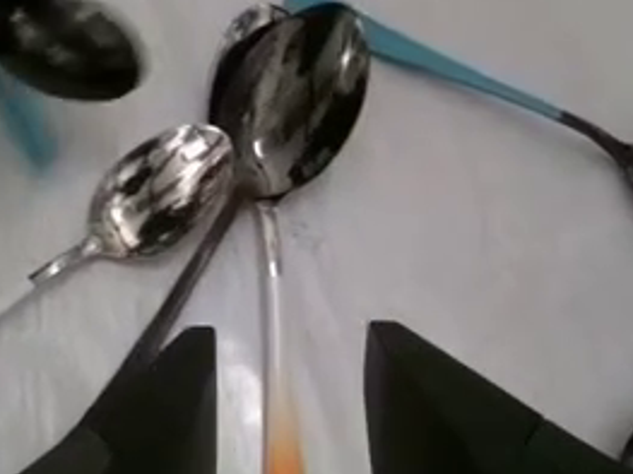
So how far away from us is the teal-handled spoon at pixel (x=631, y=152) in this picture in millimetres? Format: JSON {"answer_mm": 299}
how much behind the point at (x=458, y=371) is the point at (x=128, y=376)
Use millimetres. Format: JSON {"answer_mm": 144}
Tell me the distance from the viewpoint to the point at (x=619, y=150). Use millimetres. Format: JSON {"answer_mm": 300}
